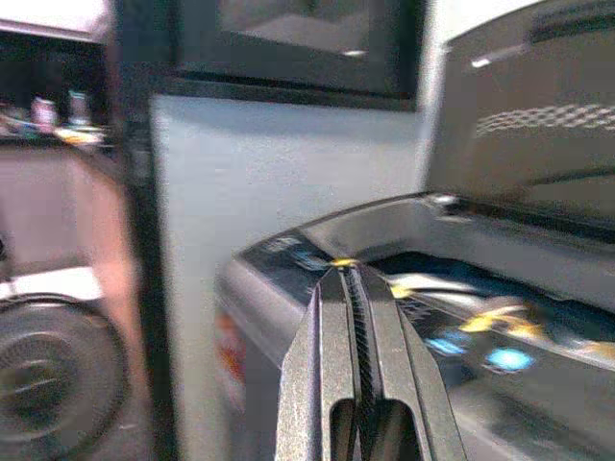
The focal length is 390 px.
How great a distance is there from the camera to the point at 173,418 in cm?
74.0

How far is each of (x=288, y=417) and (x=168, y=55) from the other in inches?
23.30

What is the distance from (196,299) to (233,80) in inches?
14.71

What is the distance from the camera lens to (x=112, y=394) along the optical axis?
807mm

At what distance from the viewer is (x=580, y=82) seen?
18.97 inches

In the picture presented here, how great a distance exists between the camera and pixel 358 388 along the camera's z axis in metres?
0.070

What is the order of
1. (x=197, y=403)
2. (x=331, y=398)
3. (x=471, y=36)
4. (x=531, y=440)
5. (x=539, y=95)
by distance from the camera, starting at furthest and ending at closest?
1. (x=197, y=403)
2. (x=471, y=36)
3. (x=539, y=95)
4. (x=531, y=440)
5. (x=331, y=398)

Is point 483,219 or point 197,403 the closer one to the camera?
point 483,219

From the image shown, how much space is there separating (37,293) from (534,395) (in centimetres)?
87.4

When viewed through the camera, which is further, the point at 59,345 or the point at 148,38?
the point at 59,345

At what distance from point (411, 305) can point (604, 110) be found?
0.376 metres

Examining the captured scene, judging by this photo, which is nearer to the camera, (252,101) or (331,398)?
(331,398)

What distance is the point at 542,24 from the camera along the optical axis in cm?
50.9

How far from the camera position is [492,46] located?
1.889 ft

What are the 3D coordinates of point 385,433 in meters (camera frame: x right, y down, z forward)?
(0.014, 0.037, 0.069)

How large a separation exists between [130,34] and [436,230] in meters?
0.546

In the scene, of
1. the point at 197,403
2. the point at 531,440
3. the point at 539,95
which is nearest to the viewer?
the point at 531,440

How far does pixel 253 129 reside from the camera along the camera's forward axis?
654 millimetres

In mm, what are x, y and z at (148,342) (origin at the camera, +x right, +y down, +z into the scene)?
(-285, 207, 696)

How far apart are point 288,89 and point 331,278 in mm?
622

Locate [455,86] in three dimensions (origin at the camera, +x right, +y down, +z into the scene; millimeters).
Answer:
(254, -239, 656)

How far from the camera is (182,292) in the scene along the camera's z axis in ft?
2.178

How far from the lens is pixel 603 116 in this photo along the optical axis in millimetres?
467
